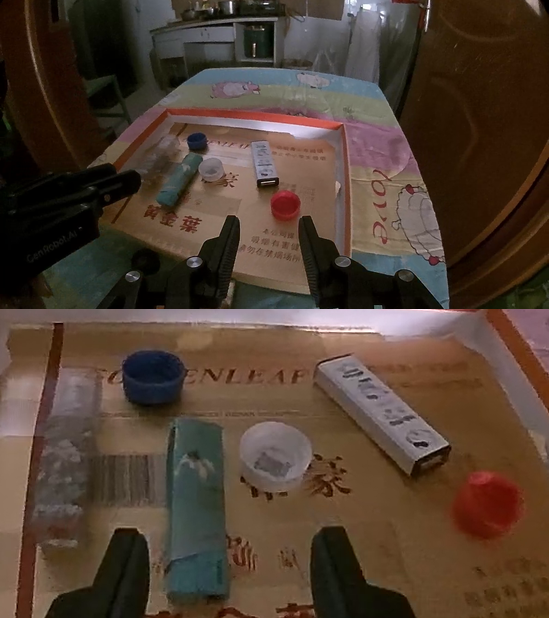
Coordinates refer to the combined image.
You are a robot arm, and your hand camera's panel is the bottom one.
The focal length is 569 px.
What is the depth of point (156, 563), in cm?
20.7
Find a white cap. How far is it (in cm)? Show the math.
Position in the image: (276, 453)
Edge pixels: (238, 442), (308, 470)
Apparent span = √((308 − 238)² + (470 − 442)²) = 75 px
Real span ≈ 3.1 cm
Depth = focal length × real span / apparent span = 569 × 3.1 / 75 = 23.5 cm
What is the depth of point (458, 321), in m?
0.33
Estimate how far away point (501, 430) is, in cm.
28.2
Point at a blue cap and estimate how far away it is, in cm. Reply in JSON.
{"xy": [154, 378], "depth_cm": 27.0}
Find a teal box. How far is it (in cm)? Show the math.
Position in the image: (197, 507)
Edge pixels: (167, 509), (225, 507)
Apparent span = √((225 − 167)² + (509 − 507)²) = 58 px
Real span ≈ 2.2 cm
Depth = focal length × real span / apparent span = 569 × 2.2 / 58 = 21.6 cm
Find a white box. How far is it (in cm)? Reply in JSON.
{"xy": [384, 414], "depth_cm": 26.0}
